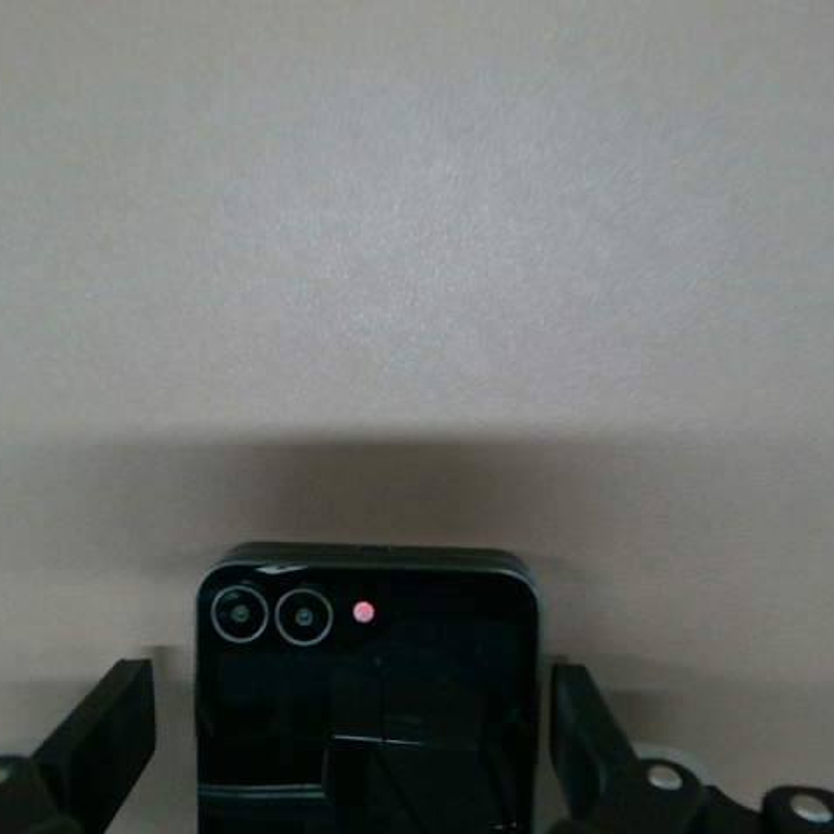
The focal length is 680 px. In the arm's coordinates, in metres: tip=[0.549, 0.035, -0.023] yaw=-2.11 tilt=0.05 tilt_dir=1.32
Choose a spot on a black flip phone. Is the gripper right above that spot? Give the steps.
Black flip phone: pixel (369, 694)
Spot straight below the gripper: (354, 679)
Gap right in the picture ≈ 0.007 m
Gap up in the picture ≈ 0.012 m, ignoring height (the point only appears below the landing spot because of the viewpoint)
Picture right, in the arm's axes = (cos(yaw), sin(yaw)) = (cos(-2.11), sin(-2.11)) = (-0.513, -0.858)
Picture up, in the arm's axes = (-sin(yaw), cos(yaw)) = (0.858, -0.513)
Move = gap right · picture right + gap up · picture up = 0.007 · (-0.513, -0.858) + 0.012 · (0.858, -0.513) = (0.007, -0.012) m
Target = tip + move = (0.549, 0.035) + (0.007, -0.012) = (0.556, 0.023) m
Length of the move = √(0.007² + (-0.012)²) = 0.014 m
Lined up (within 0.02 m)? 0.014 < 0.02, so yes
